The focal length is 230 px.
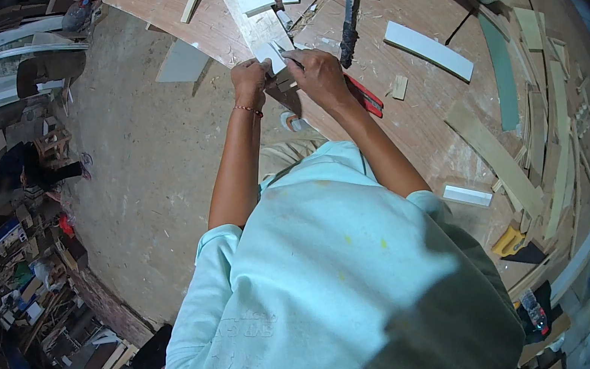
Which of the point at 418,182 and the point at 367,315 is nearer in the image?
the point at 367,315

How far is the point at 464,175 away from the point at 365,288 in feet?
1.420

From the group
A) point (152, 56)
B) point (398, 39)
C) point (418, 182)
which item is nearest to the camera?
point (418, 182)

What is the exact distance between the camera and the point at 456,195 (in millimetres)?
431

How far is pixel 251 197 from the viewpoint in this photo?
1.028 ft

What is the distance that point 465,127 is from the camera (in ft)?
1.203

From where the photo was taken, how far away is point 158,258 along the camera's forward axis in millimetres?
1945

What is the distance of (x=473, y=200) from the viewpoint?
0.425 m

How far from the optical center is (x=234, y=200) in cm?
30.6

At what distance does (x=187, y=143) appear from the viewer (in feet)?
4.615

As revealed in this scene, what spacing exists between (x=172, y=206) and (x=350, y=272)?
1.757m

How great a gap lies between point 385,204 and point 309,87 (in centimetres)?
18.5

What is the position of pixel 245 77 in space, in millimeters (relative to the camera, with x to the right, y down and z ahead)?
(-75, -163, 320)

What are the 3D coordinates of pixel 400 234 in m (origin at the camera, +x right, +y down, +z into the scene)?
(0.104, 0.048, 0.208)

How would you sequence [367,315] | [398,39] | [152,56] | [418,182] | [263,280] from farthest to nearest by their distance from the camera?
[152,56] > [398,39] > [418,182] > [263,280] > [367,315]

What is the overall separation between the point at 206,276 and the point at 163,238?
77.46 inches

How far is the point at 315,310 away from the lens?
0.578 feet

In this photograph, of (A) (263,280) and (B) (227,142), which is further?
(B) (227,142)

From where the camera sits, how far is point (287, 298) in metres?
0.189

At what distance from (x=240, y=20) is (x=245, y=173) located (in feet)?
1.105

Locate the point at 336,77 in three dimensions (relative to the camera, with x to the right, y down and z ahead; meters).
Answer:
(0.057, -0.147, 0.291)

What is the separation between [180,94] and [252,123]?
4.108 ft

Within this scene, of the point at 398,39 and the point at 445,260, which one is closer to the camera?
the point at 445,260
